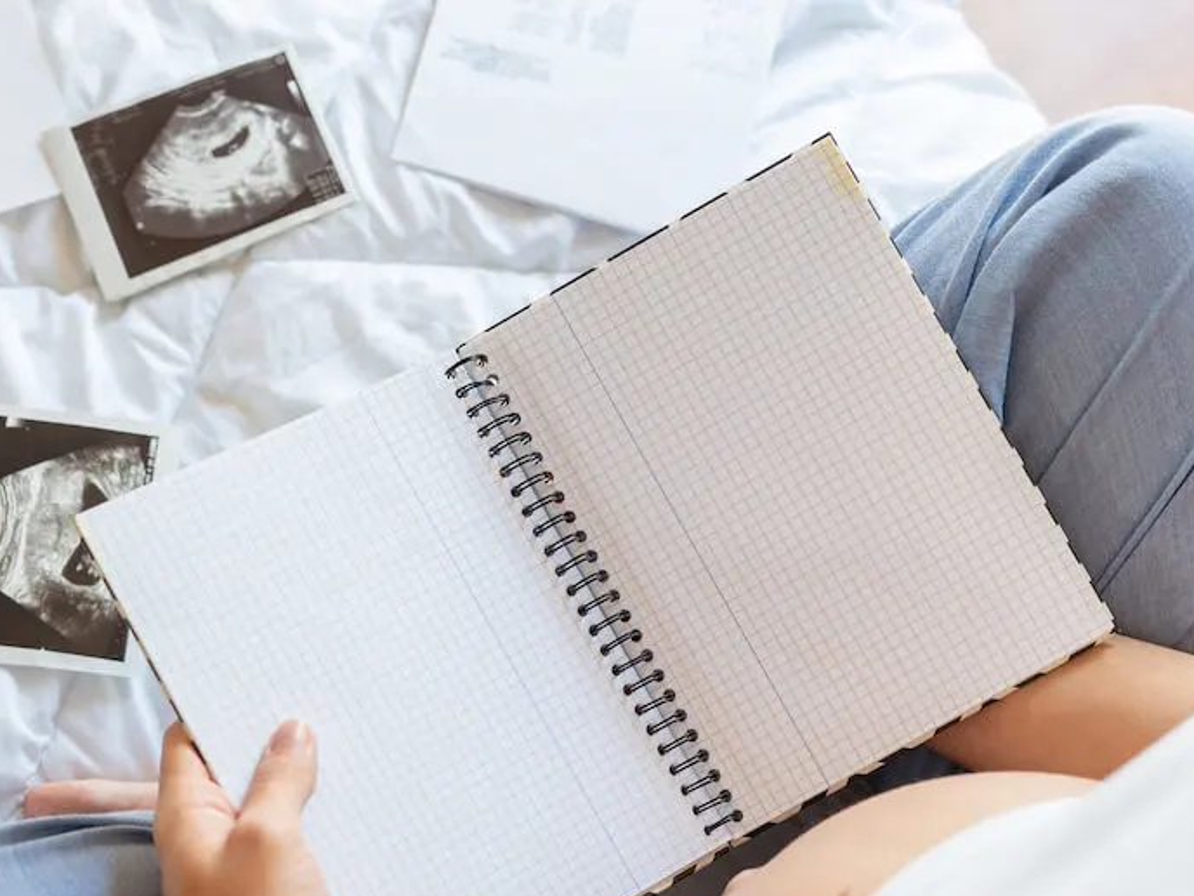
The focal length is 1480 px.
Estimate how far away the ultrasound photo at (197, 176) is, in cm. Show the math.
Edge pixels: (73, 222), (317, 120)
Actual span ≈ 18.8 cm
Apparent span = √((317 − 73)² + (222 − 120)²) = 264 px
Distance = focal length × actual span ÷ apparent span = 1480 × 18.8 ÷ 264 = 105.4 cm
